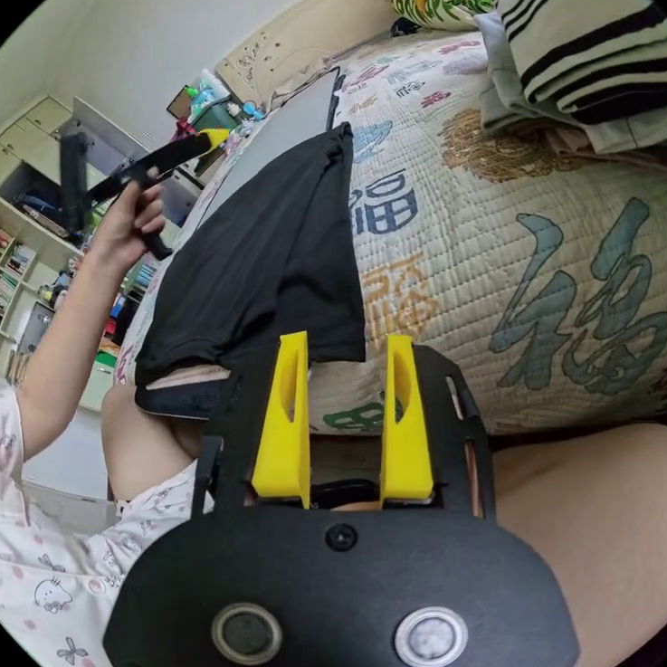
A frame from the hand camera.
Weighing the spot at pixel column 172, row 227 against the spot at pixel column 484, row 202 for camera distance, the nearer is the spot at pixel column 484, row 202.
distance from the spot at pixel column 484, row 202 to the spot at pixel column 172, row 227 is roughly 4.303 meters
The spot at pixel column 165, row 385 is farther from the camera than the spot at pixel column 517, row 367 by 0.304 meters.
